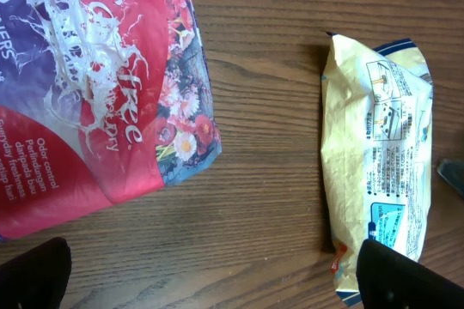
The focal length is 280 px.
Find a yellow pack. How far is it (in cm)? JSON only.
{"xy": [381, 136], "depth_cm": 22.1}
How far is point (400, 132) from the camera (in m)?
0.220
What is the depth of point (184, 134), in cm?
14.3
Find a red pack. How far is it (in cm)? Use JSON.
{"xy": [88, 112], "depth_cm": 12.4}
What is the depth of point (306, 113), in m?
0.238
